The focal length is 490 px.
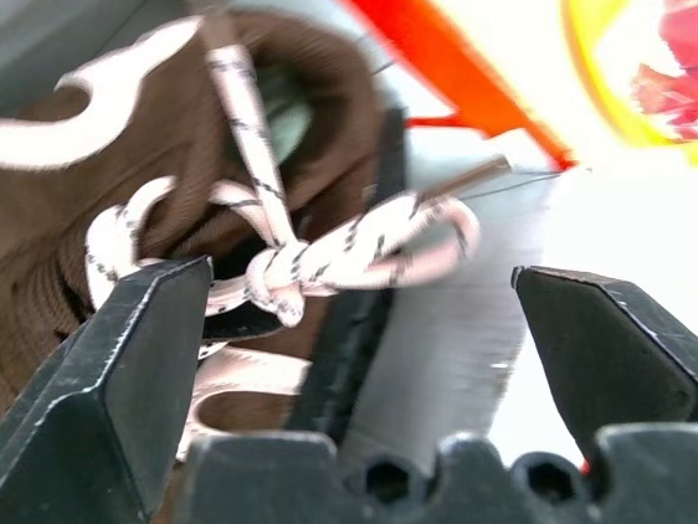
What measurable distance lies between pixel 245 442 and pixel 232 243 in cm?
6.6

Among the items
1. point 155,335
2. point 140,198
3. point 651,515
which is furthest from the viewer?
point 140,198

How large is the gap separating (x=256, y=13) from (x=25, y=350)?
0.102 metres

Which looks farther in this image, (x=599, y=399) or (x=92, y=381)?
(x=599, y=399)

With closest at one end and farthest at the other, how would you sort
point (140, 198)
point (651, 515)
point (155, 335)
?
point (651, 515) < point (155, 335) < point (140, 198)

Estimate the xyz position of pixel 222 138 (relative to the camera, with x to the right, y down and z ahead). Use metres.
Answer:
(-0.029, -0.028, 0.111)

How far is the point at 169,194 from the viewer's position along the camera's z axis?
0.350ft

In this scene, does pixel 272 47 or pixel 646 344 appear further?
pixel 272 47

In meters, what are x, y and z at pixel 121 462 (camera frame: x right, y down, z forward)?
(-0.030, 0.026, 0.062)

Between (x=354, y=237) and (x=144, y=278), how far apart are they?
46mm

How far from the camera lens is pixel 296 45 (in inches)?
4.78

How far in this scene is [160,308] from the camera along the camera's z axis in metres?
0.074

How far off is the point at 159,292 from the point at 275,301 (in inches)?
1.43

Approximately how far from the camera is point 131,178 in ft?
0.365

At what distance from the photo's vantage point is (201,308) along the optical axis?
98mm

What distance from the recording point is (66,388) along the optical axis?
0.186ft

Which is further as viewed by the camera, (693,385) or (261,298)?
(261,298)

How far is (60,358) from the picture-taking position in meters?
0.062

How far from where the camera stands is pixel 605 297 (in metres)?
0.079

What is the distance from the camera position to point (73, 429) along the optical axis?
2.22 inches

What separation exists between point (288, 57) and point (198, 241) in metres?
0.052

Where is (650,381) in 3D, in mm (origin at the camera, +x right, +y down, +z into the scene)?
(41, 16, 69)

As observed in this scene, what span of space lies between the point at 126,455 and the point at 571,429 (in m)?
0.072
